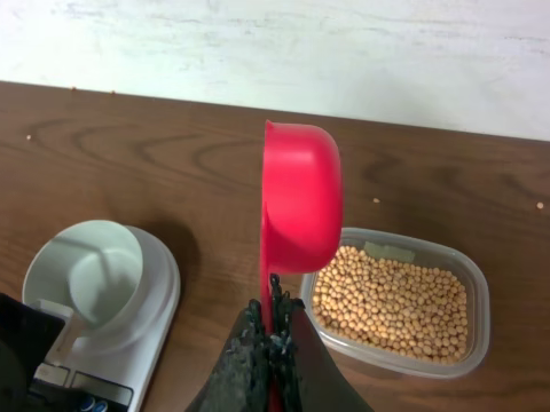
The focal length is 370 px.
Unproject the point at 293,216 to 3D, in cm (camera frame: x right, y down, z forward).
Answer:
(0.5, 0.3, 10.1)

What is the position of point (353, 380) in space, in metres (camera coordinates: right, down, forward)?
(0.077, 0.173, 0.370)

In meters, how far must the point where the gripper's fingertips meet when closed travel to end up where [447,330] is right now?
0.30

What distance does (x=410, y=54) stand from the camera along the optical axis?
44.0 cm

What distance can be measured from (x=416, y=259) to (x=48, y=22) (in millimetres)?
566

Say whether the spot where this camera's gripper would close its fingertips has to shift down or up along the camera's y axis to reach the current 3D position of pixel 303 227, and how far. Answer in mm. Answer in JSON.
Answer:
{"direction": "up", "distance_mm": 29}

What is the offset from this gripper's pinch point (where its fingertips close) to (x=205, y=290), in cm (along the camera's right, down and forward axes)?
(-7.6, 6.2, 32.9)

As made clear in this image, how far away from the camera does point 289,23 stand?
1.434 feet

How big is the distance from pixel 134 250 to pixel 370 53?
354 millimetres

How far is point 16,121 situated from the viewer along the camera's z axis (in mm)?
590

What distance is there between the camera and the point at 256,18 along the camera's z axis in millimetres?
439

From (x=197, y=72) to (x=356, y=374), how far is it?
17.16 inches

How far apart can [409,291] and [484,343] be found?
0.242ft

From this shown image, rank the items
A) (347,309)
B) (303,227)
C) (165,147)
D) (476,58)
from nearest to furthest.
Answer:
1. (303,227)
2. (347,309)
3. (476,58)
4. (165,147)

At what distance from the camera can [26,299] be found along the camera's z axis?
1.125 feet

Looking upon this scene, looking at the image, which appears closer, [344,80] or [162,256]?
[162,256]

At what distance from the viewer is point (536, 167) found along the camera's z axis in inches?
19.17

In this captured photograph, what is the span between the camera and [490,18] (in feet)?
1.28

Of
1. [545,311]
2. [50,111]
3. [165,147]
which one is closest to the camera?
[545,311]

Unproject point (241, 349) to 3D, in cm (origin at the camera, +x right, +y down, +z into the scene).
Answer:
(-0.7, 3.0, 7.6)

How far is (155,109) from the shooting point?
578 mm

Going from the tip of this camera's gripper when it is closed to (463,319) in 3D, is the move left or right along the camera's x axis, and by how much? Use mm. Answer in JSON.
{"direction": "right", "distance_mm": 173}

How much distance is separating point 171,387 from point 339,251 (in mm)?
221

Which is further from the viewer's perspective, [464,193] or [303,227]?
[464,193]

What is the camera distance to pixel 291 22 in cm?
43.5

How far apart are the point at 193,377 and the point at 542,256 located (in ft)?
1.33

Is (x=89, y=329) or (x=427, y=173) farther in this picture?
(x=427, y=173)
